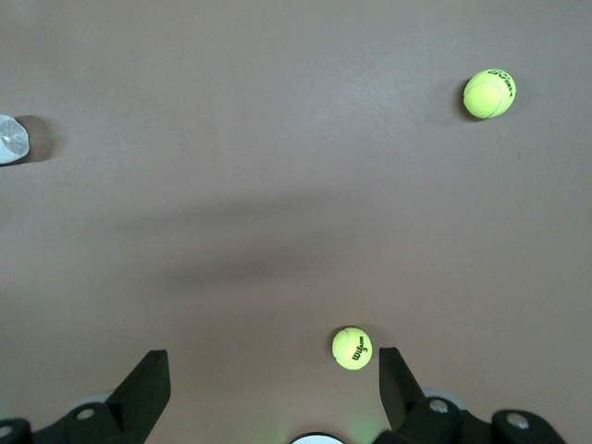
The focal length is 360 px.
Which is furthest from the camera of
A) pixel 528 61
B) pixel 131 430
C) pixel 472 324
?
pixel 472 324

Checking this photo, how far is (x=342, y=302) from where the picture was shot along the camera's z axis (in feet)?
2.090

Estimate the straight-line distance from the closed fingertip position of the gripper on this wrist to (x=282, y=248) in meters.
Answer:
0.458

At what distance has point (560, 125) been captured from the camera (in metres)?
0.543

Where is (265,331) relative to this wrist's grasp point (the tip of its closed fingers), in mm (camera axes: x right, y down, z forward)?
(-51, 140, 497)

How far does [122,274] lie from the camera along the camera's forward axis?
0.653 m

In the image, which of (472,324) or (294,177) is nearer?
(294,177)

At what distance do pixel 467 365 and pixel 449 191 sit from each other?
32.8cm

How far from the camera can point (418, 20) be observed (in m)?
0.523

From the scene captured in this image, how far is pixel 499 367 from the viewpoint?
646mm

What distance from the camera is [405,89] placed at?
54.7 cm

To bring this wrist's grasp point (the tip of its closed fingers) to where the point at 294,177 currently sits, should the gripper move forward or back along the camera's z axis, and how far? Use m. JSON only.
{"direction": "forward", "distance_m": 0.426}

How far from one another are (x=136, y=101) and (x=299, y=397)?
1.994 ft

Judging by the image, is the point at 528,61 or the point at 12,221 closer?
the point at 528,61

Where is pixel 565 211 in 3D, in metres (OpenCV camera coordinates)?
(0.432, -0.020, 0.573)

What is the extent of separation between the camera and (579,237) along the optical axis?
1.906ft

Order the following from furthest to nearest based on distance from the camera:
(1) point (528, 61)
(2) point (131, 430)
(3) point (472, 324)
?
(3) point (472, 324)
(1) point (528, 61)
(2) point (131, 430)

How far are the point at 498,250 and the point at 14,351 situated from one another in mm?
931

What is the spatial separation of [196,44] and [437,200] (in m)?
0.454

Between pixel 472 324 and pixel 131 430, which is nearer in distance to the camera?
pixel 131 430

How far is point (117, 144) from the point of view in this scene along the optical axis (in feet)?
1.958

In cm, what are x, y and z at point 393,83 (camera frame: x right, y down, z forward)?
(14.6, -21.4, 54.6)

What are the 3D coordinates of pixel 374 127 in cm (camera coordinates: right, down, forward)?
(11.9, -15.2, 56.3)

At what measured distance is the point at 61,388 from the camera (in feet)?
2.368

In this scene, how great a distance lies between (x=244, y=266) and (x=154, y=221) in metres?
0.177

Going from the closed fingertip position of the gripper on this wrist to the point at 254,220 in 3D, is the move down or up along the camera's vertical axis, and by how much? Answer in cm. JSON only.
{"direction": "up", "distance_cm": 6.5}

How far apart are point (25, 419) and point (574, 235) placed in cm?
110.9
